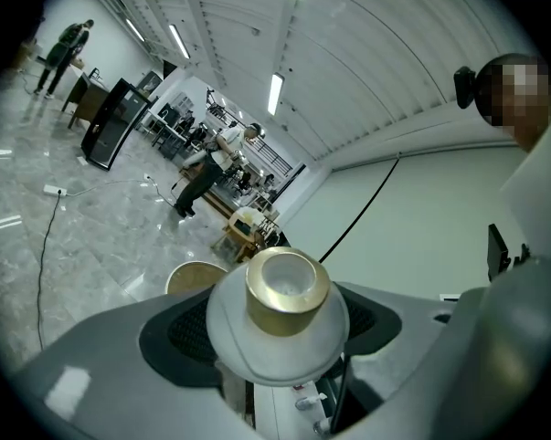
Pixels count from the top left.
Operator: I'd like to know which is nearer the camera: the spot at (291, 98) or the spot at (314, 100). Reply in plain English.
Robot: When the spot at (291, 98) and the spot at (314, 100) are compared by distance to the camera, the closer is the spot at (314, 100).
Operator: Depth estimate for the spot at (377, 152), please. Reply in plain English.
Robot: The distance between the camera and the spot at (377, 152) comes out to 1.59 m.
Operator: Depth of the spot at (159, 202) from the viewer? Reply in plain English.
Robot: The spot at (159, 202) appears at a camera distance of 1.69 m.
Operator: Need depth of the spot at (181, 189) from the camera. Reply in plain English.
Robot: From the lens, the spot at (181, 189) is about 2.63 m away.
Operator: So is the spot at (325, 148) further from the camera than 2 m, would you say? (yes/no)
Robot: yes
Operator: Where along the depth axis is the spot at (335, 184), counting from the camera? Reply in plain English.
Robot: From the viewpoint of this photo, the spot at (335, 184) is 2.40 m away.
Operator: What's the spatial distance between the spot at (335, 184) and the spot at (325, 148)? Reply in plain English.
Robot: In the real scene, the spot at (335, 184) and the spot at (325, 148) are separated by 1.20 m, point to point.
